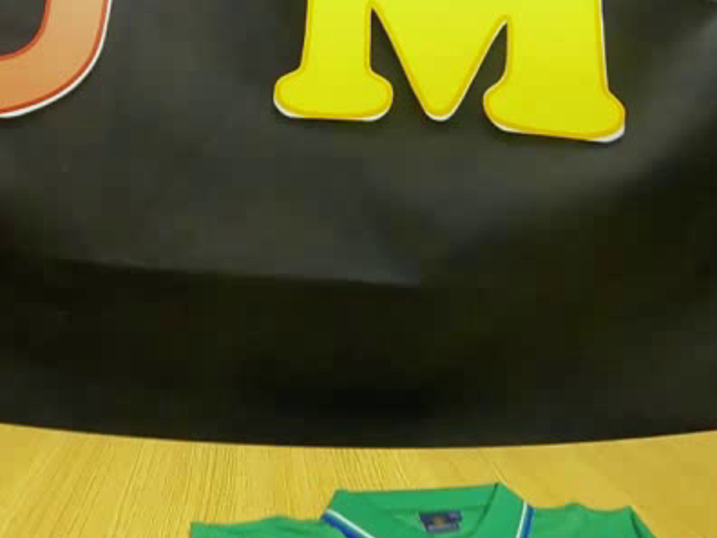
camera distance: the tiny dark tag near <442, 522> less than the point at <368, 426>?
yes
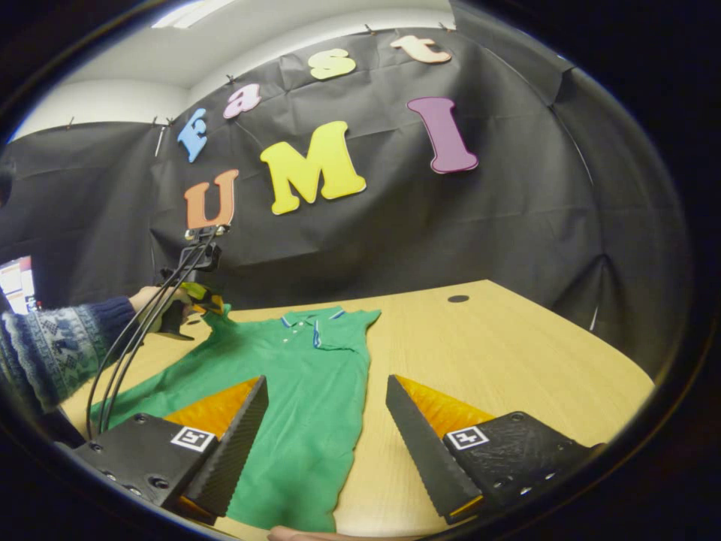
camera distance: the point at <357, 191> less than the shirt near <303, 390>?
no
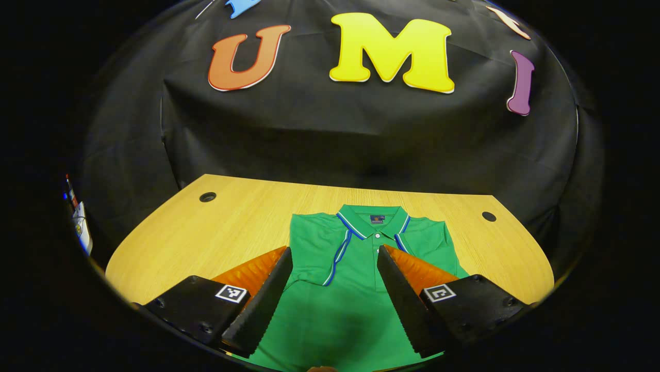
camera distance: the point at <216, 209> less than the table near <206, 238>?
no
